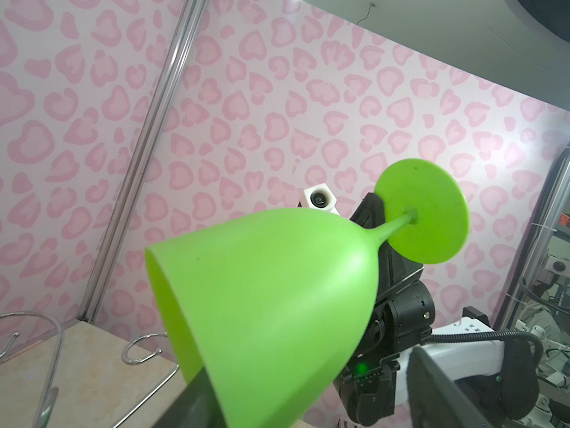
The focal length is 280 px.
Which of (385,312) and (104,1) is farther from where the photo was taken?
(104,1)

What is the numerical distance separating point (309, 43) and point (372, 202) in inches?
25.62

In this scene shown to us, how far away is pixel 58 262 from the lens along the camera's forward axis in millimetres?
683

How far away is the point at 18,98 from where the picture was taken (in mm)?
486

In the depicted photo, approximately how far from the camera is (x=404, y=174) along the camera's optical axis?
19.0 centimetres

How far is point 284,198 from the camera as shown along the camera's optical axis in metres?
0.756

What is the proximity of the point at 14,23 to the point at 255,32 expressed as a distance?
464 mm

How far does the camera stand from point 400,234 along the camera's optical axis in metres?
0.203

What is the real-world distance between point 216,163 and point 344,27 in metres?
0.480

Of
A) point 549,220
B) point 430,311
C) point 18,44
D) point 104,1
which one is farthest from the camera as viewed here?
point 549,220

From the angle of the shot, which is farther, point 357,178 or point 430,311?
point 357,178

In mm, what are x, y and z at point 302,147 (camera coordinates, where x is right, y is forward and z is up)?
(50, 741, 169)

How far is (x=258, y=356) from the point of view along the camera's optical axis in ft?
0.284

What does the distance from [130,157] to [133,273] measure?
0.965ft

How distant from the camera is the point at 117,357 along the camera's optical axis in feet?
2.311

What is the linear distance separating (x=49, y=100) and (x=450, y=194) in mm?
647

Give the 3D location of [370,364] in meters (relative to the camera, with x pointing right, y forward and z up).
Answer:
(0.100, 0.319, -0.163)

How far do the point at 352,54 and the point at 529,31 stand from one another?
6.603 ft

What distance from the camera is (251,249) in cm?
10.5

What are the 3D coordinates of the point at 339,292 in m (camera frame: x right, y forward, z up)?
(0.022, 0.110, -0.029)

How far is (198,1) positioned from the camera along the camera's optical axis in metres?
0.715

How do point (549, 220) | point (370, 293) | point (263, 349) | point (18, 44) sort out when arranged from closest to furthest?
point (263, 349), point (370, 293), point (18, 44), point (549, 220)

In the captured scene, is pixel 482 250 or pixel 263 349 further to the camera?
pixel 482 250
